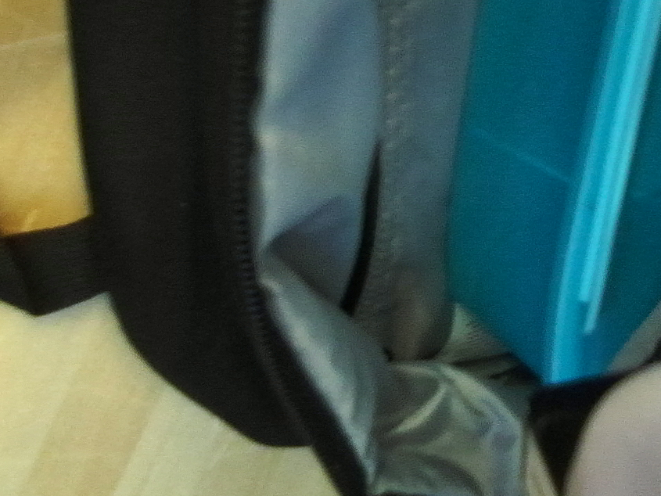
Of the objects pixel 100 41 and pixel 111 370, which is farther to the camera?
pixel 111 370

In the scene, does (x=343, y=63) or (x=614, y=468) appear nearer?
(x=614, y=468)

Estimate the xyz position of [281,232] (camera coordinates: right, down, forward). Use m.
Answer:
(-0.009, -0.003, 0.168)

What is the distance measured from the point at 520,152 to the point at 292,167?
98 mm

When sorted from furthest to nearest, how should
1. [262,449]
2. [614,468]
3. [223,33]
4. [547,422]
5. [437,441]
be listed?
[262,449] > [437,441] > [223,33] > [547,422] > [614,468]

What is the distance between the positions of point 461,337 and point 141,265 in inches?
4.74

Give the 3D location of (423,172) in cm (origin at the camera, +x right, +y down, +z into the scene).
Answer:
(3.0, -2.4, 25.9)

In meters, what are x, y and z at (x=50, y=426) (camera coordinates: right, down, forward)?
(-0.079, 0.051, 0.260)

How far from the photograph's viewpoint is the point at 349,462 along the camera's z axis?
0.20 m

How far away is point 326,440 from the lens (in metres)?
0.19

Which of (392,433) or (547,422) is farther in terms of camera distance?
(392,433)

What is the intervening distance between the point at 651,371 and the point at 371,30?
9.7 centimetres

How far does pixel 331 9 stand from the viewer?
0.489ft

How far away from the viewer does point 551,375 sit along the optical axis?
237mm

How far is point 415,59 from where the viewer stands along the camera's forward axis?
239 millimetres

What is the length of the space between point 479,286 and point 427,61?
76 millimetres

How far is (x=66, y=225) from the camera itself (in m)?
0.23

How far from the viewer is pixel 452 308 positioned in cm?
29.1

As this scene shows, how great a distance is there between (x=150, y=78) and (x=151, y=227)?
0.129ft

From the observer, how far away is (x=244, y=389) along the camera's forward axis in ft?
0.78

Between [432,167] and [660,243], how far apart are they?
0.08 m

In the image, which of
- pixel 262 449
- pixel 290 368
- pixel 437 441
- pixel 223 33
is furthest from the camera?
pixel 262 449

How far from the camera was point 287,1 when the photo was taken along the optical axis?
0.14 m
